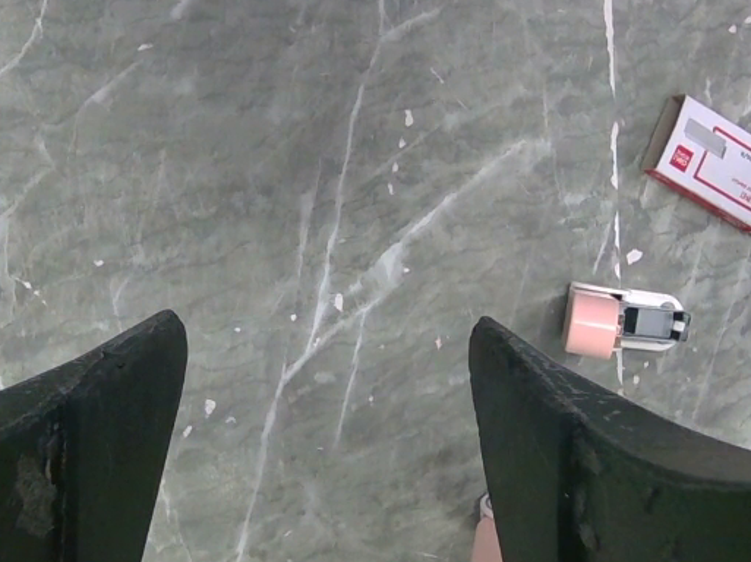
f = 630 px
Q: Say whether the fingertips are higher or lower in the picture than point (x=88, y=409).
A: higher
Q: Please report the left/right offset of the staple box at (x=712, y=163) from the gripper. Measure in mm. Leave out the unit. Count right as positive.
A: 172
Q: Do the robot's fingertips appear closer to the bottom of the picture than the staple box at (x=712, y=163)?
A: yes
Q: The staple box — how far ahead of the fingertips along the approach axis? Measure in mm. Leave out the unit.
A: 136
